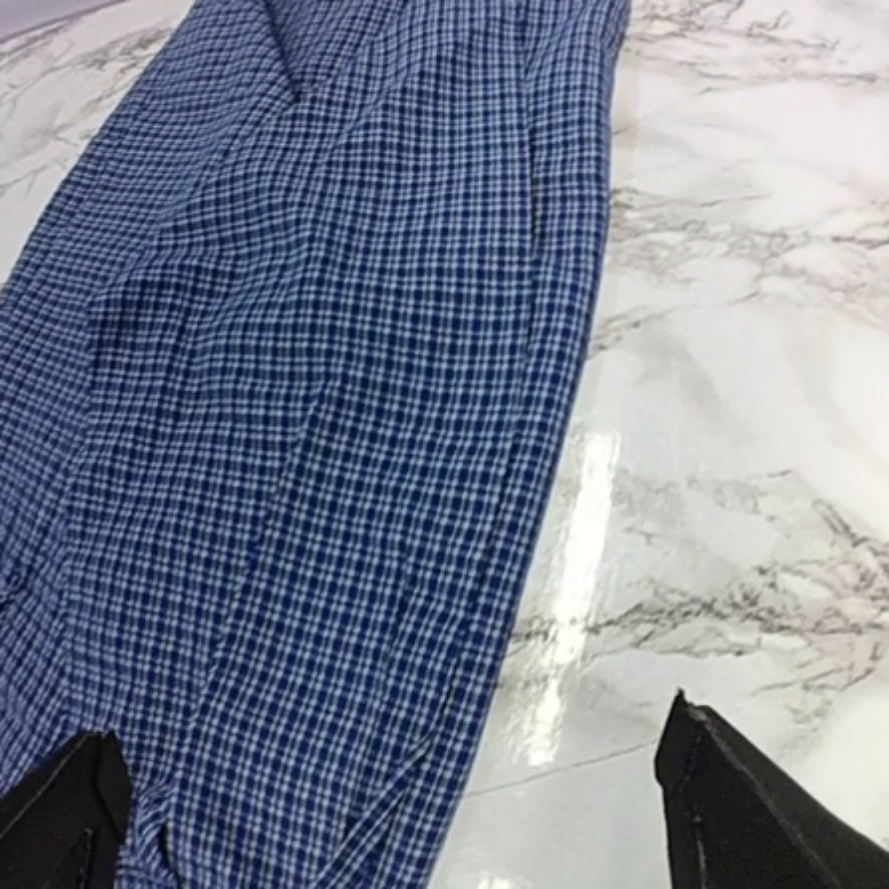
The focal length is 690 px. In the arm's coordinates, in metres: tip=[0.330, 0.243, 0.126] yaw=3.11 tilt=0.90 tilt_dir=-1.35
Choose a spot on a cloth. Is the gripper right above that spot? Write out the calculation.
Cloth: at (222, 531)
Spot straight below the gripper: (490, 735)
Offset right in the image ≈ -0.087 m
Offset up in the image ≈ 0.070 m
Image right, in the arm's axes = (cos(yaw), sin(yaw)) = (cos(3.11), sin(3.11)) = (-1.000, 0.032)
Image up, in the arm's axes = (-sin(yaw), cos(yaw)) = (-0.032, -1.000)
Move = offset right × image right + offset up × image up = -0.087 × (-1.000, 0.032) + 0.070 × (-0.032, -1.000) = (0.085, -0.073) m
Target = tip + move = (0.330, 0.243) + (0.085, -0.073) = (0.415, 0.170) m
Distance to move = √(0.085² + (-0.073)²) = 0.112 m
Lined up (within 0.02 m)? 0.112 ≥ 0.02, so no
